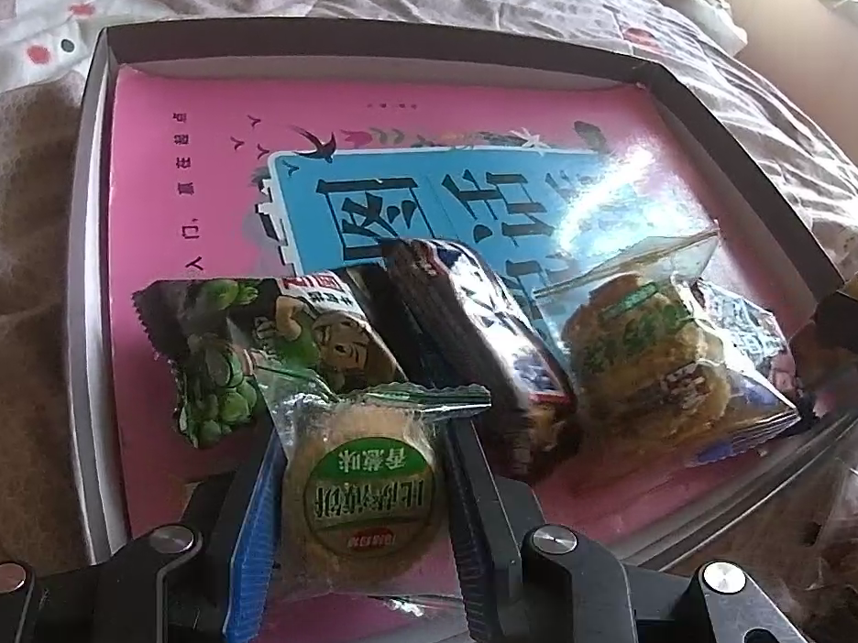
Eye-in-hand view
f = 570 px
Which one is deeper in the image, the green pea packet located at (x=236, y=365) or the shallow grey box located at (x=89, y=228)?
The shallow grey box is further away.
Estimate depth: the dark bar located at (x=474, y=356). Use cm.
Estimated at 13.0 cm.
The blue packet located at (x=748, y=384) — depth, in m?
It's roughly 0.133 m from the lens.
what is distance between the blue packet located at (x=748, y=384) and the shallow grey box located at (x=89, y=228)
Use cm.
Close to 19.0 cm.
